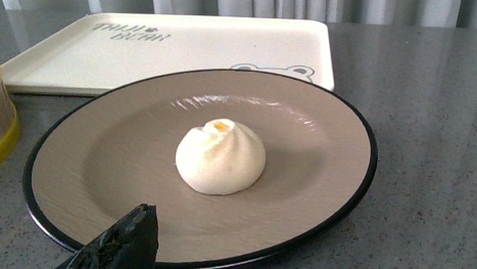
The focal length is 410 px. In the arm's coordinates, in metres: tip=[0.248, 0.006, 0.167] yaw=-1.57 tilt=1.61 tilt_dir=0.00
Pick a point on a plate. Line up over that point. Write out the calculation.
Plate: pixel (108, 182)
Going straight down, the gripper lands: below the image
Error right in the image ≈ -0.125 m
Error up in the image ≈ 0.142 m
Image right, in the arm's axes = (cos(yaw), sin(yaw)) = (cos(-1.57), sin(-1.57)) = (0.001, -1.000)
Image up, in the arm's axes = (-sin(yaw), cos(yaw)) = (1.000, 0.001)
Move = error right × image right + error up × image up = -0.125 × (0.001, -1.000) + 0.142 × (1.000, 0.001) = (0.142, 0.125) m
Target = tip + move = (0.248, 0.006) + (0.142, 0.125) = (0.390, 0.131) m
Distance to move = √(0.142² + 0.125²) = 0.189 m
Lined up to begin with (within 0.02 m)? 0.189 ≥ 0.02, so no
